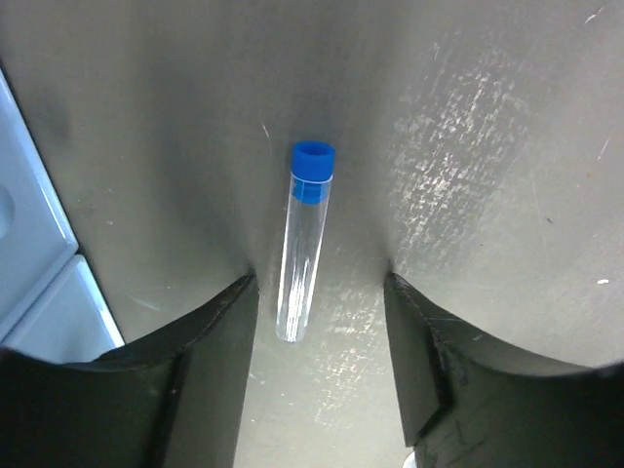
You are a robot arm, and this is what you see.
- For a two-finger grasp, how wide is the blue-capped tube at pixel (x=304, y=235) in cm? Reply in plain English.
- The blue-capped tube at pixel (x=304, y=235): about 1.3 cm.
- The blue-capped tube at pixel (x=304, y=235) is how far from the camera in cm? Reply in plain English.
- It's 13.1 cm away.
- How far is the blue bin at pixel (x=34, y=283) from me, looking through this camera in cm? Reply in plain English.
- I'd say 11.9 cm.
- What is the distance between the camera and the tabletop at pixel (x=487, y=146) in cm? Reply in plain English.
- Roughly 12.0 cm.
